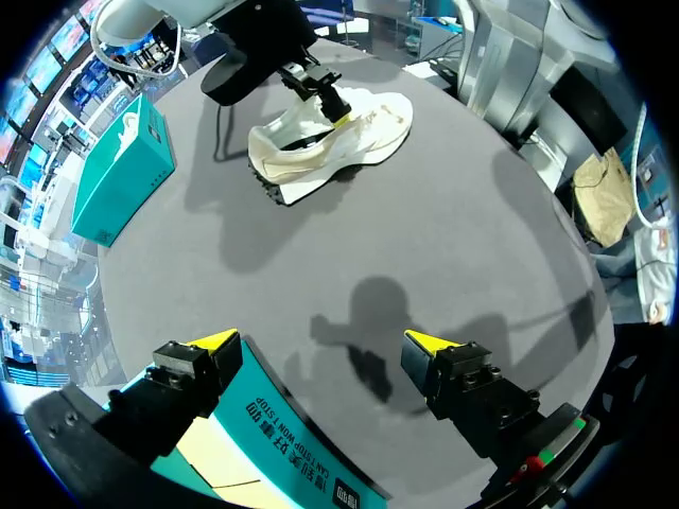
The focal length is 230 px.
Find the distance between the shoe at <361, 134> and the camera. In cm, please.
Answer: 28.3 cm.
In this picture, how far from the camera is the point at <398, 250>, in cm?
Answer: 29.4 cm.
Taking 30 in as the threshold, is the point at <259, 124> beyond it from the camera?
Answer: No.
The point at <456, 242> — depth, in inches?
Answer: 11.3 in.
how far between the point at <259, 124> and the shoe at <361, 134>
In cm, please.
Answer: 24.3 cm.
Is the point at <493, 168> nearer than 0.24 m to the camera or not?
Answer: No.
